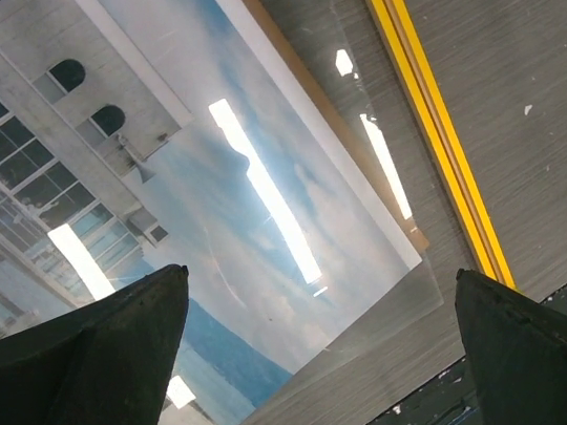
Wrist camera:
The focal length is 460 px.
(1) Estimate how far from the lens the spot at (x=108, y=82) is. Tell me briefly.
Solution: 12.0 inches.
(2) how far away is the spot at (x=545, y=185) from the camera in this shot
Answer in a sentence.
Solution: The camera is 16.3 inches from the spot at (x=545, y=185).
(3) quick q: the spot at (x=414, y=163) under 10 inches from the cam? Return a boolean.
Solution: false
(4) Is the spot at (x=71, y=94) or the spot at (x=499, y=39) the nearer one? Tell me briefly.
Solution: the spot at (x=71, y=94)
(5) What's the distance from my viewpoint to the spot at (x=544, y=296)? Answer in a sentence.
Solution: The depth is 17.4 inches.
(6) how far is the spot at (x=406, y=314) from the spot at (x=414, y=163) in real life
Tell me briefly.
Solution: Close to 5.4 inches.
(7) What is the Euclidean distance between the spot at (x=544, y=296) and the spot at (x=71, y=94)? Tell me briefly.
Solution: Roughly 18.0 inches.
